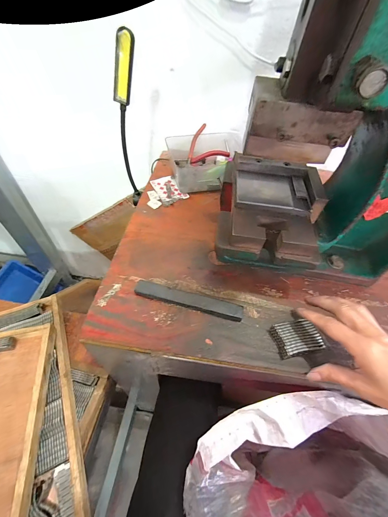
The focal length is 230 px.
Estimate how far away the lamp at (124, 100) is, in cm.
40.8
